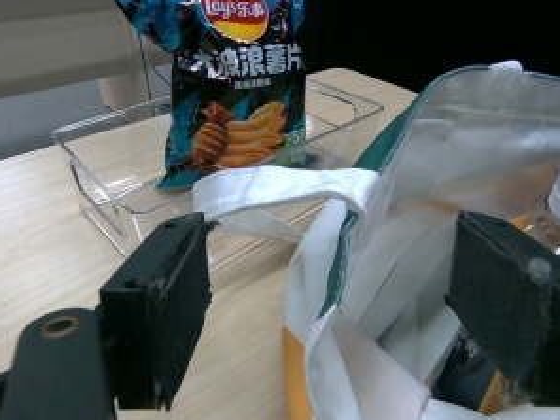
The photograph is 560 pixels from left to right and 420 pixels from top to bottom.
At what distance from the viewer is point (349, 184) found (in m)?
0.16

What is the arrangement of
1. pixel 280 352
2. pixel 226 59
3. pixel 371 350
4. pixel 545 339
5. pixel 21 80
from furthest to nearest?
pixel 21 80 > pixel 226 59 > pixel 280 352 > pixel 371 350 > pixel 545 339

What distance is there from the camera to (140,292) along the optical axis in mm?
66

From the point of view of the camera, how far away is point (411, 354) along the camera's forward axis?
0.26 m

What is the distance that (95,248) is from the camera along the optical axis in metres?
0.34

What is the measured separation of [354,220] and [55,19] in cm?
158.7

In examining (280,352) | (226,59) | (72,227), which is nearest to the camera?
(280,352)

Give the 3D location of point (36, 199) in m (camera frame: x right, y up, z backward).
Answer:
(-0.228, 0.010, -0.393)

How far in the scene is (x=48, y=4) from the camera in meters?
1.36

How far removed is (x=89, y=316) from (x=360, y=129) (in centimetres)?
33.8

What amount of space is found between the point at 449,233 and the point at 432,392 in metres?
0.16

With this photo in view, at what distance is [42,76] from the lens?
4.770 ft

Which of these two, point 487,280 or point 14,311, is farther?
point 14,311

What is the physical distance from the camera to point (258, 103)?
0.35 metres

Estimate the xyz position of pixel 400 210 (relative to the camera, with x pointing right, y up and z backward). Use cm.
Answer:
(9.8, -0.1, -32.8)

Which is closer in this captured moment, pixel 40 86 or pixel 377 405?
pixel 377 405

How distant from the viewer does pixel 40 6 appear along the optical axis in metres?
1.34

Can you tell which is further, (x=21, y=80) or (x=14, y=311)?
(x=21, y=80)

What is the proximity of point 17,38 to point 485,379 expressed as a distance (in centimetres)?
163.2

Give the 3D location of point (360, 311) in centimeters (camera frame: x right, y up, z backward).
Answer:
(5.6, -7.0, -28.1)

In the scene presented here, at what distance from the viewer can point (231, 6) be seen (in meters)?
0.32

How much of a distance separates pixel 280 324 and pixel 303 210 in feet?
0.40

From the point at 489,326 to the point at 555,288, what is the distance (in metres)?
0.02
